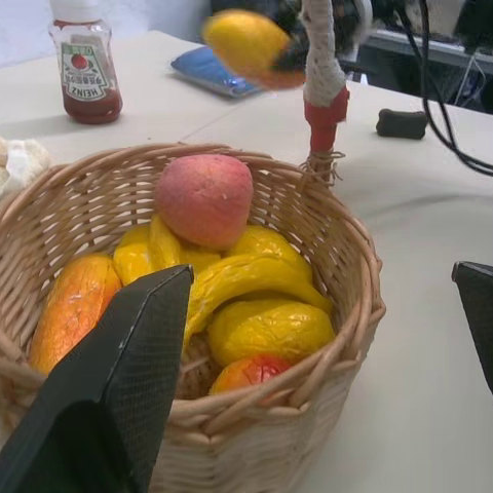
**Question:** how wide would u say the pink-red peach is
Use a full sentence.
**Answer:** To grasp the pink-red peach, the gripper must open about 6.3 centimeters.

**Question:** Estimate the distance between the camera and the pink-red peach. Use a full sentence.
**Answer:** From the viewpoint of this photo, the pink-red peach is 24.2 centimeters away.

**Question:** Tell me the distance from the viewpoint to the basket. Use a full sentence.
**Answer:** The z-distance from the camera to the basket is 14.0 centimeters.

